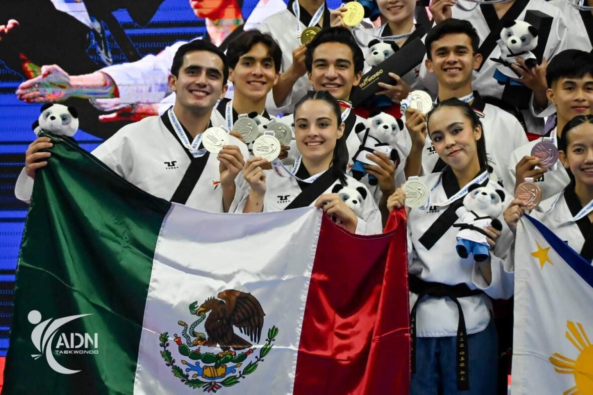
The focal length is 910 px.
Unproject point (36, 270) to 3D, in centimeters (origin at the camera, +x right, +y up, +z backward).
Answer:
(-116, -33, -408)

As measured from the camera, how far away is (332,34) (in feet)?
17.1

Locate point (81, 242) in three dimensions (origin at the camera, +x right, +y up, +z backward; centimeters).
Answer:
(-98, -21, -413)

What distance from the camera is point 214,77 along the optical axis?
16.0 feet

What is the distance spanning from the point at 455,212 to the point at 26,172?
2028 mm

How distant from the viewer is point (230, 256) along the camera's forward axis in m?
4.11

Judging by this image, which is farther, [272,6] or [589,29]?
[272,6]

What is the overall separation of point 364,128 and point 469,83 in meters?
0.78

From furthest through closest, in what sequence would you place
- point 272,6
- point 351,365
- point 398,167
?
point 272,6
point 398,167
point 351,365

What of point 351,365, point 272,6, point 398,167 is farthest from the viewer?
point 272,6

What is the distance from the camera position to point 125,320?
4.04 meters

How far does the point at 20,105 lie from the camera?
6.60 metres

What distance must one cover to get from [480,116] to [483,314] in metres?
1.17

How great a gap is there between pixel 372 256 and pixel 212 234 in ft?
2.43

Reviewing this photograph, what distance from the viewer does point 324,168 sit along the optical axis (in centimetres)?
459

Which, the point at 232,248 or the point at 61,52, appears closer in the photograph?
the point at 232,248

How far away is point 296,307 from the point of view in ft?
13.2

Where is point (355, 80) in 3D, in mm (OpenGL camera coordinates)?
(341, 683, -5293)

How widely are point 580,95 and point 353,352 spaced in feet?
6.13

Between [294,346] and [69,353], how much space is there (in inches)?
39.3

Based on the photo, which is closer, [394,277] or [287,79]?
[394,277]

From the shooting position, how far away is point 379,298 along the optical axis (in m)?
4.03

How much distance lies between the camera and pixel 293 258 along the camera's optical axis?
408cm
